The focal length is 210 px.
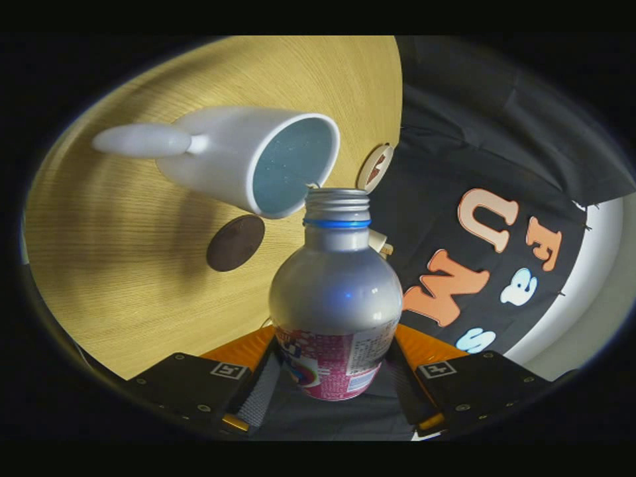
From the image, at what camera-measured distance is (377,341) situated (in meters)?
0.092

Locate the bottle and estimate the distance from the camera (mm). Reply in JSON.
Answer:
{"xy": [334, 298], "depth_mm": 86}

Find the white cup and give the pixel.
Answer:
(250, 156)

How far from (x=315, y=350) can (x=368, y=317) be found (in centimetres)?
3.4

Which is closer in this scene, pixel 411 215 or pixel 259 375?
pixel 259 375

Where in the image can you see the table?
[117,265]

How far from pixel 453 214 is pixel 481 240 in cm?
18.8

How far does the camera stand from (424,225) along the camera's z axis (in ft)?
2.501

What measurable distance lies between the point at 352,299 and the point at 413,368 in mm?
54

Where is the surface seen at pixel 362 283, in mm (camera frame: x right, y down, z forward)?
(19, 22, 89)

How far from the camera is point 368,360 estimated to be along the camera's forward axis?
0.096m

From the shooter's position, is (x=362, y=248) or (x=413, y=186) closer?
(x=362, y=248)

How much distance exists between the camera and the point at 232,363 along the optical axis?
84mm

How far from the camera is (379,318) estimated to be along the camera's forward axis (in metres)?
0.087

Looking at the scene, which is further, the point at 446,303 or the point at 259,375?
the point at 446,303

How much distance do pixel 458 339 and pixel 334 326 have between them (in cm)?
100.2

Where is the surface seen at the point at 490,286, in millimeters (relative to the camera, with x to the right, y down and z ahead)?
(761, 243, 687)

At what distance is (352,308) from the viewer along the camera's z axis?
0.279 ft

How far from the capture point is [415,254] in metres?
0.775

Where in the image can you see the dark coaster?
(234,243)

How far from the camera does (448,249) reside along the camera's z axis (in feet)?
2.417
